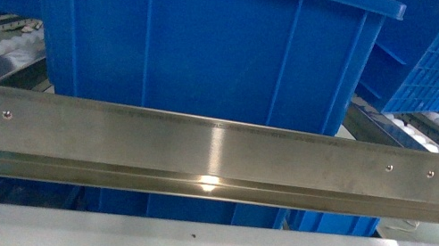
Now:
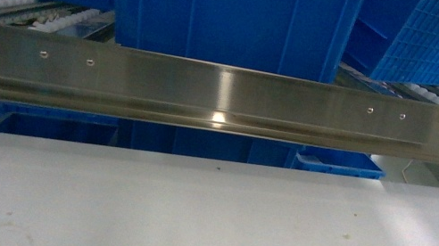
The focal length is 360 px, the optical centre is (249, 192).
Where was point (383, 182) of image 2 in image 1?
[399, 243]
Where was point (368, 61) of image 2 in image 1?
[381, 91]
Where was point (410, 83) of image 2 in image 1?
[428, 111]
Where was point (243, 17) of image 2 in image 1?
[218, 49]
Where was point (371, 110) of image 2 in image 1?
[390, 167]
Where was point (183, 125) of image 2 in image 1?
[141, 189]
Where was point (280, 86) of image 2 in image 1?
[270, 141]
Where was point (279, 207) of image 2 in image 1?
out of view
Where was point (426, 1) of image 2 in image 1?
out of view
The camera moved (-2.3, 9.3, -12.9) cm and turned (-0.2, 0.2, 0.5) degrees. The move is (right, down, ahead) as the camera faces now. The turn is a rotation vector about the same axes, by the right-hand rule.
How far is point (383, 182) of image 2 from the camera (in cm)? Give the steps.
Same point in image 1: (399, 243)
Lens distortion: small
Corrected for the turn = (399, 243) rotated by (0.2, -0.2, -0.5) degrees = (398, 240)
Disparity in y = 240 - 182 = 58 px
Pixels from centre = 240 - 192 = 48 px
Depth = (focal length · move down - pixels from centre · move ahead) / disparity = (360 · 9.3 - 48 · (-12.9)) / 58 = (3348 - (-619.2)) / 58 = 3967.2 / 58 = 68.4 cm
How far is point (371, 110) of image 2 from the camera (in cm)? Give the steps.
Same point in image 1: (390, 167)
Lens distortion: small
Corrected for the turn = (390, 167) rotated by (0.2, -0.2, -0.5) degrees = (388, 165)
Disparity in y = 165 - 110 = 55 px
Pixels from centre = 165 - 192 = -27 px
Depth = (focal length · move down - pixels from centre · move ahead) / disparity = (360 · 9.3 - (-27) · (-12.9)) / 55 = (3348 - 348.3) / 55 = 2999.7 / 55 = 54.5 cm
